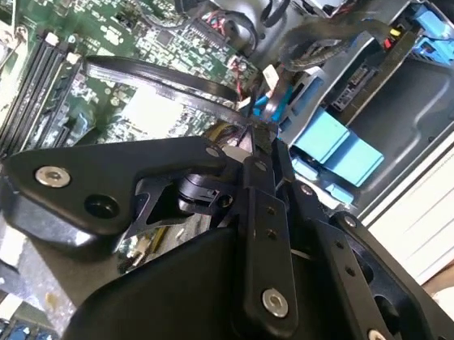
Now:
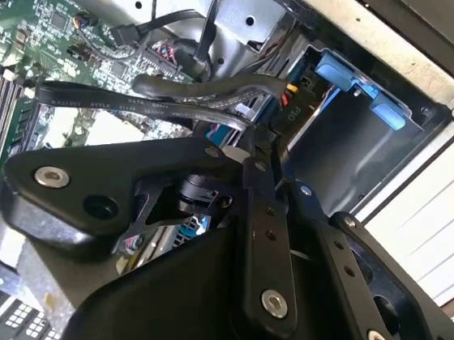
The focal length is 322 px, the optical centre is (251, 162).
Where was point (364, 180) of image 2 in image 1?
[428, 128]
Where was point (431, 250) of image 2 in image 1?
[432, 219]
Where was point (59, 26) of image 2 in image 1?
out of view
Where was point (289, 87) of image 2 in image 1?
[393, 31]
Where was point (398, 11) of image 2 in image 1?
out of view
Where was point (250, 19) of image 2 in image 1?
out of view
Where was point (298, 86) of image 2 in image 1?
[400, 32]
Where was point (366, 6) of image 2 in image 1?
out of view
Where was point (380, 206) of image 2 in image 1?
out of view
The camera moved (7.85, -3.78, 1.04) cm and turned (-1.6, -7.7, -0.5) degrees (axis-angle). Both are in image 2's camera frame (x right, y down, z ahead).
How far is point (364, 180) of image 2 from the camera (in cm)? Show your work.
In image 1: (428, 128)
Lens distortion: small
Without the rotation = (428, 128) rotated by (1.6, 7.7, 0.5) degrees = (490, 117)
Shift in x = 490 - 364 = 126 px
Pixels from centre = 490 - 251 = 239 px
Depth = (focal length · move right - pixels from centre · move ahead) / shift = (322 · 7.85 - 239 · 1.04) / 126 = (2527.7 - 248.56) / 126 = 2279.14 / 126 = 18.1 cm
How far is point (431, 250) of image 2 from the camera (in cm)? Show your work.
In image 1: (432, 219)
Lens distortion: small
Without the rotation = (432, 219) rotated by (1.6, 7.7, 0.5) degrees = (492, 216)
Shift in x = 492 - 431 = 61 px
Pixels from centre = 492 - 251 = 241 px
Depth = (focal length · move right - pixels from centre · move ahead) / shift = (322 · 7.85 - 241 · 1.04) / 61 = (2527.7 - 250.64) / 61 = 2277.06 / 61 = 37.3 cm
